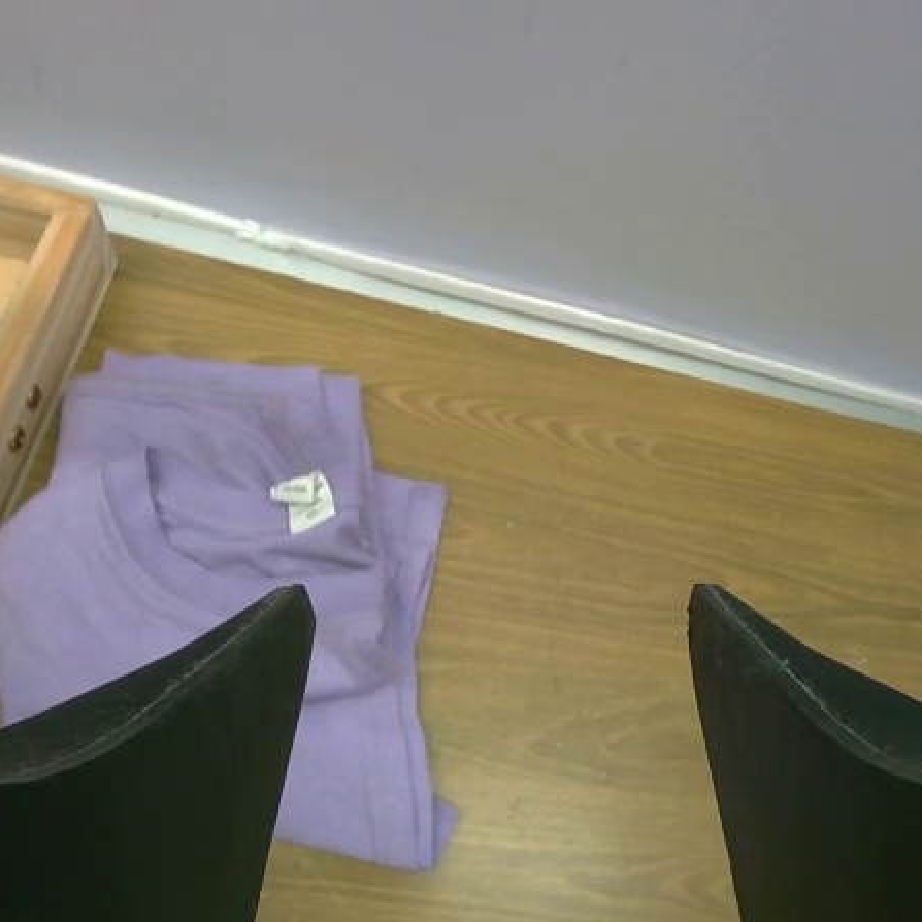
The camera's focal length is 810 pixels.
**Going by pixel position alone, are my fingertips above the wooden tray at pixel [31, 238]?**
No.

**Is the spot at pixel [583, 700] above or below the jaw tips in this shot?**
Below.

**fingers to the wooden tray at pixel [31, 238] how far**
Around 40.6 cm.

